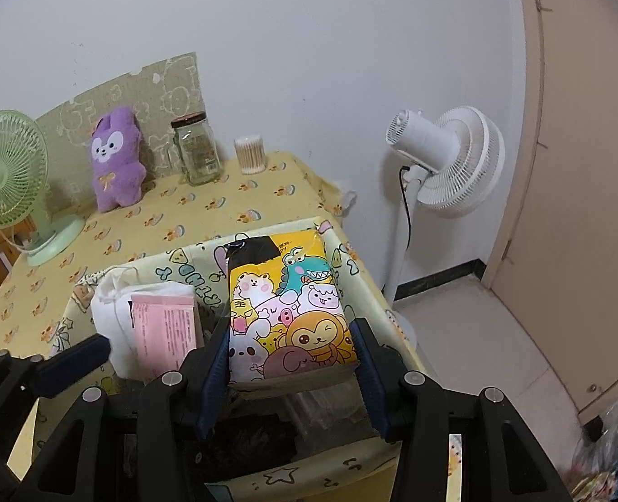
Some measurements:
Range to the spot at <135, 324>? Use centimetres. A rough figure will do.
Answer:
13 cm
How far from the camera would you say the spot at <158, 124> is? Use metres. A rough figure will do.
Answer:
0.52 m
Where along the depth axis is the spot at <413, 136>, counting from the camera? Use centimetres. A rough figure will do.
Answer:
52 cm
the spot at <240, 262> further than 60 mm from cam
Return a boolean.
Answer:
True
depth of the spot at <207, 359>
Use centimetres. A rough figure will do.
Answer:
9 cm
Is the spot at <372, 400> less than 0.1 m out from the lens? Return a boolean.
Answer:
True
